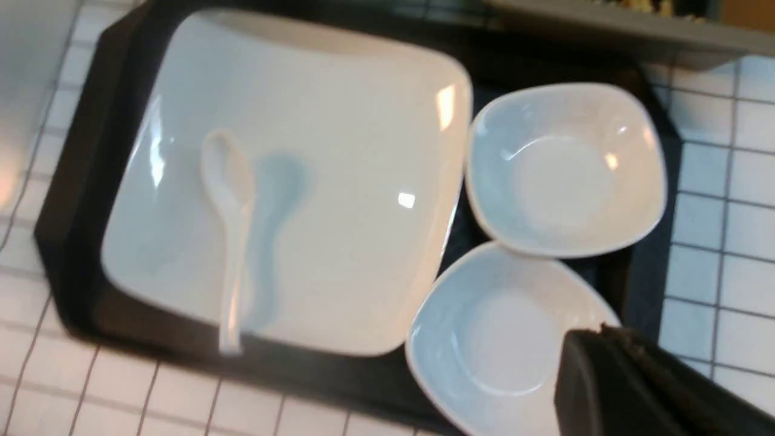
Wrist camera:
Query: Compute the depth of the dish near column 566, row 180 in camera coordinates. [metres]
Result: 0.412
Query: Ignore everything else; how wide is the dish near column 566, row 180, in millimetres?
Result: 133
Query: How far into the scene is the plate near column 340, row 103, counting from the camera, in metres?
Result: 0.430
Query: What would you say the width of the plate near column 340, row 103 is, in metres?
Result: 0.250
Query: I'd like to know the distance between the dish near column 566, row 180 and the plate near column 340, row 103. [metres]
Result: 0.183
